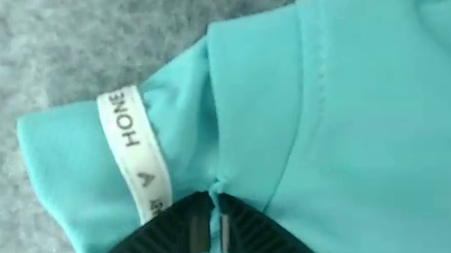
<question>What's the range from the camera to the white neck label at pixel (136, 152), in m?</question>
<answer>around 0.098 metres</answer>
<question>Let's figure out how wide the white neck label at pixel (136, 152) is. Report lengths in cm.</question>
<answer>around 1.1 centimetres</answer>
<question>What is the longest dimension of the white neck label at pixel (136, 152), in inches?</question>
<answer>around 1.4 inches</answer>
